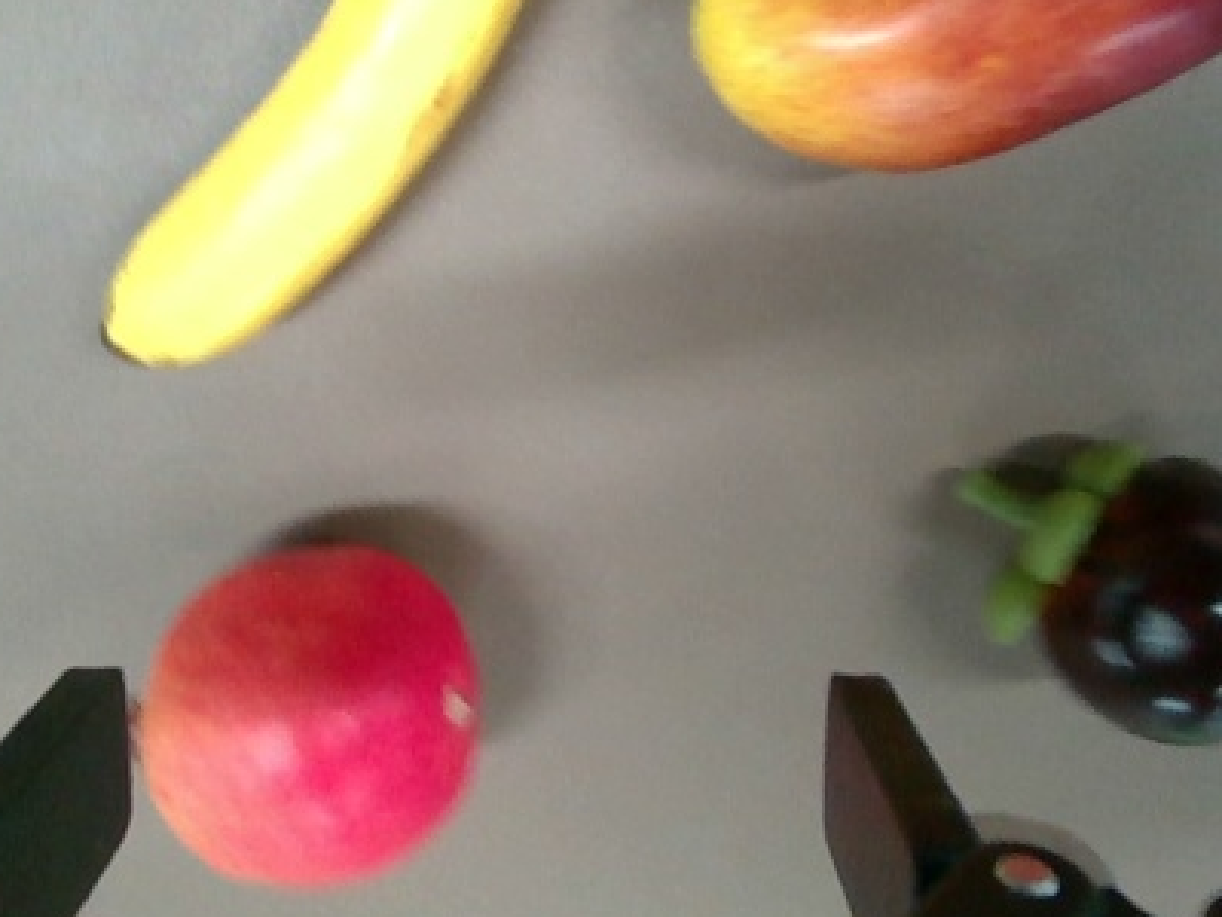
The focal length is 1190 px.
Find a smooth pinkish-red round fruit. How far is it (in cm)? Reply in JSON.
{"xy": [313, 689], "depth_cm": 25.3}
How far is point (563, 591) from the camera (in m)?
0.31
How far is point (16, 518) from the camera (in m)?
0.32
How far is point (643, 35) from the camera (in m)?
0.27
